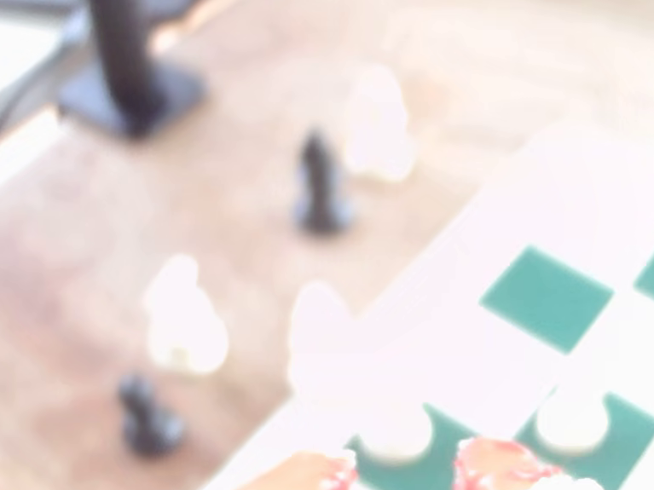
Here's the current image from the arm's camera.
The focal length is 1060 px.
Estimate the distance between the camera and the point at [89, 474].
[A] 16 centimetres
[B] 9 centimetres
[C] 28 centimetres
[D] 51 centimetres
[C]
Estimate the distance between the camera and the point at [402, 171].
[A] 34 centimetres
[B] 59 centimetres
[A]
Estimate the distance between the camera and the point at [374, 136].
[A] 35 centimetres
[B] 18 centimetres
[A]
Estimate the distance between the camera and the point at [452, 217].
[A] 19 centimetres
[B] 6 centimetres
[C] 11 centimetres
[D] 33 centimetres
[D]
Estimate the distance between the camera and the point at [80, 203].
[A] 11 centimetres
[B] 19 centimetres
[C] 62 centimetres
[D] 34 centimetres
[D]
